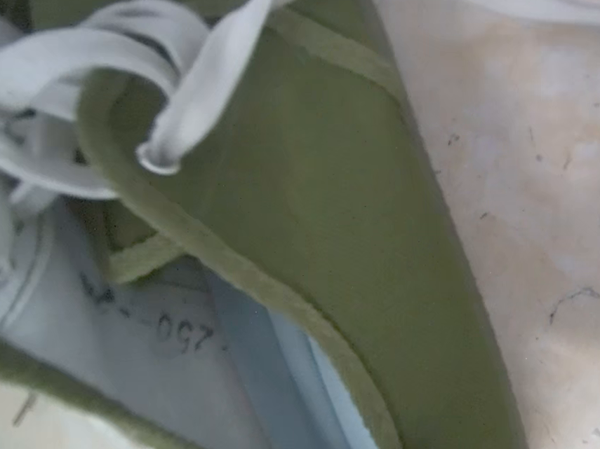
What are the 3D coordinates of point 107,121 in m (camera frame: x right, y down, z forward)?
(-0.035, -0.018, 0.107)

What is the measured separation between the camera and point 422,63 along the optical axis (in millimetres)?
154

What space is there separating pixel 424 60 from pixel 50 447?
8.85 inches

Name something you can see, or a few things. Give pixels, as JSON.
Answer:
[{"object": "insole", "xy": [291, 392]}]

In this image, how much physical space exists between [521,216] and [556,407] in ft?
0.19

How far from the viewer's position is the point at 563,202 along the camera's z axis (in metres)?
0.13

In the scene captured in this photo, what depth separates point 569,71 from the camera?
12.9 cm

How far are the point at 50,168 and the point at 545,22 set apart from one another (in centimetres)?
13.2

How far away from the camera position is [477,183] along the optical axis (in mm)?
144

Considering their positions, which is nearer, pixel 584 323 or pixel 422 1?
pixel 584 323

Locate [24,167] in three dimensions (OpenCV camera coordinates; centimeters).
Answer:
(-4.9, -1.0, 10.8)

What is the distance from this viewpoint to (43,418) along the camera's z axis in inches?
9.69

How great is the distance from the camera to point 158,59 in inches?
4.34

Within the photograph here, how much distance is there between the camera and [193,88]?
4.09 inches

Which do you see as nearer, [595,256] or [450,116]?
[595,256]

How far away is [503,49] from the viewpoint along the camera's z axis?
0.14m
